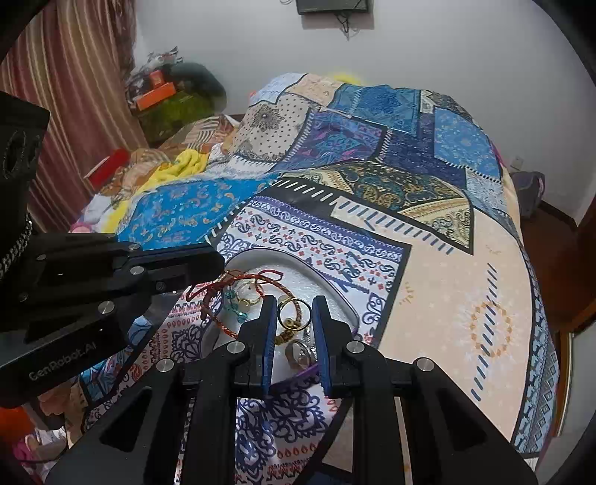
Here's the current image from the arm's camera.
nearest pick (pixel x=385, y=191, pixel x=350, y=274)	Pixel x=350, y=274
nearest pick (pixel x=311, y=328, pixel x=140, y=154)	Pixel x=311, y=328
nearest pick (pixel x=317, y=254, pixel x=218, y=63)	Pixel x=317, y=254
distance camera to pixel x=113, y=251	9.8cm
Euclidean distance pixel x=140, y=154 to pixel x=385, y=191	109.0cm
